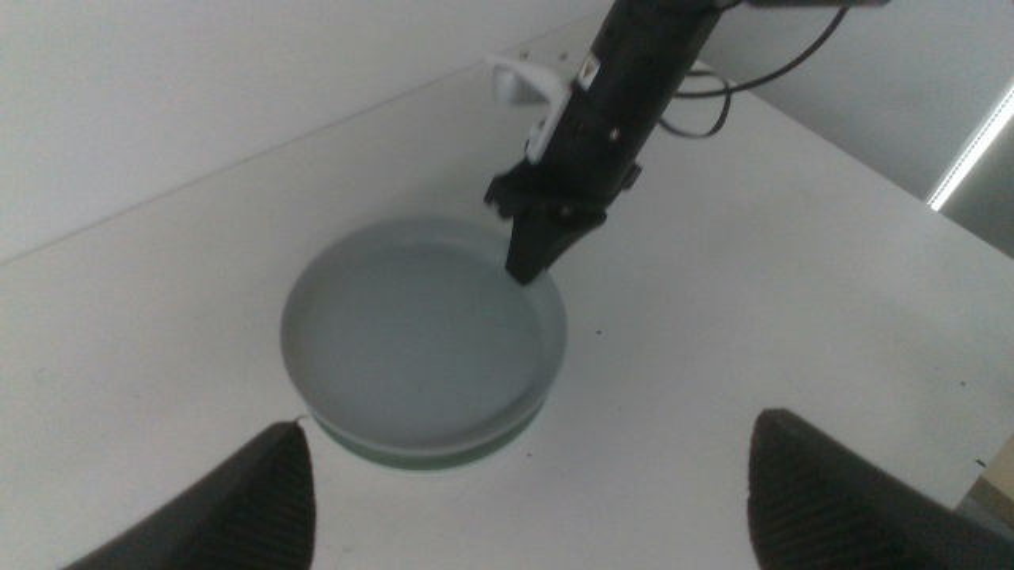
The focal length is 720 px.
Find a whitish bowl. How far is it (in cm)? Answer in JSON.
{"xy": [414, 342], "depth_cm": 51.2}
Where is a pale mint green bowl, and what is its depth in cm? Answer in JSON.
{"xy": [428, 456], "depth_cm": 47.5}
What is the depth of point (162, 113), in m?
0.60
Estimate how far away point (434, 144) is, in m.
0.73
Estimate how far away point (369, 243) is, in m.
0.55
